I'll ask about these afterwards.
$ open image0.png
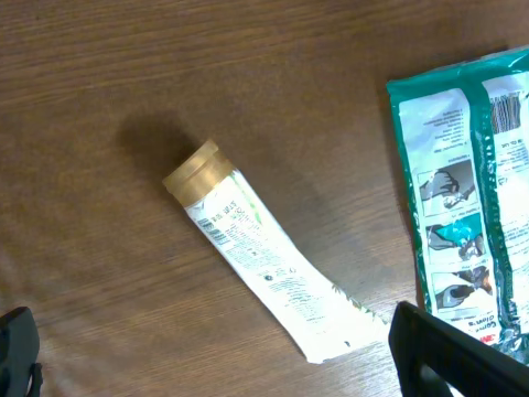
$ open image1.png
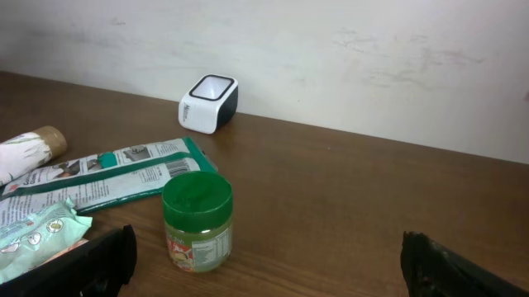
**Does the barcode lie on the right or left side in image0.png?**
Right.

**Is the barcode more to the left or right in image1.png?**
Left.

